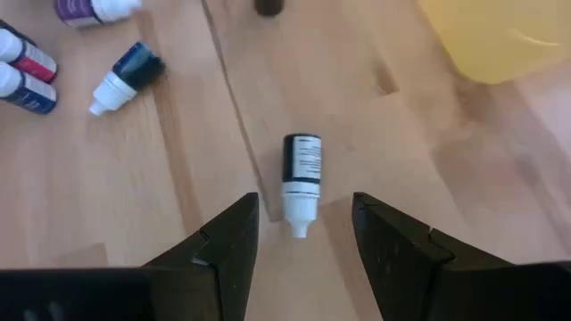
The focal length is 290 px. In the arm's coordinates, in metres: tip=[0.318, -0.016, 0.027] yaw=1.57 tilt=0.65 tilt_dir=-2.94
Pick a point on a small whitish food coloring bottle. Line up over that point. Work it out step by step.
Small whitish food coloring bottle: at (24, 92)
Going straight down, the gripper lands at: (314, 213)
Offset right in the image ≈ -0.156 m
Offset up in the image ≈ 0.066 m
Image right, in the arm's axes = (cos(yaw), sin(yaw)) = (cos(1.57), sin(1.57)) = (0.001, 1.000)
Image up, in the arm's axes = (-sin(yaw), cos(yaw)) = (-1.000, 0.001)
Move = offset right × image right + offset up × image up = -0.156 × (0.001, 1.000) + 0.066 × (-1.000, 0.001) = (-0.066, -0.156) m
Target = tip + move = (0.318, -0.016) + (-0.066, -0.156) = (0.252, -0.172) m
Distance to move = √((-0.066)² + (-0.156)²) = 0.169 m
Lined up before the move (within 0.02 m)? 0.169 ≥ 0.02, so no
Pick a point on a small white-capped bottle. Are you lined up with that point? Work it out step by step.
Small white-capped bottle: at (302, 144)
Going straight down, the gripper lands at: (314, 213)
Offset right in the image ≈ -0.005 m
Offset up in the image ≈ 0.031 m
Image right, in the arm's axes = (cos(yaw), sin(yaw)) = (cos(1.57), sin(1.57)) = (0.001, 1.000)
Image up, in the arm's axes = (-sin(yaw), cos(yaw)) = (-1.000, 0.001)
Move = offset right × image right + offset up × image up = -0.005 × (0.001, 1.000) + 0.031 × (-1.000, 0.001) = (-0.031, -0.005) m
Target = tip + move = (0.318, -0.016) + (-0.031, -0.005) = (0.287, -0.021) m
Distance to move = √((-0.031)² + (-0.005)²) = 0.031 m
Lined up (within 0.02 m)? 0.031 ≥ 0.02, so no
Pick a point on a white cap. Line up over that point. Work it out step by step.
White cap: at (113, 93)
Going straight down, the gripper lands at: (314, 213)
Offset right in the image ≈ -0.107 m
Offset up in the image ≈ 0.065 m
Image right, in the arm's axes = (cos(yaw), sin(yaw)) = (cos(1.57), sin(1.57)) = (0.001, 1.000)
Image up, in the arm's axes = (-sin(yaw), cos(yaw)) = (-1.000, 0.001)
Move = offset right × image right + offset up × image up = -0.107 × (0.001, 1.000) + 0.065 × (-1.000, 0.001) = (-0.065, -0.107) m
Target = tip + move = (0.318, -0.016) + (-0.065, -0.107) = (0.253, -0.123) m
Distance to move = √((-0.065)² + (-0.107)²) = 0.125 m
Lined up before the move (within 0.02 m)? 0.125 ≥ 0.02, so no
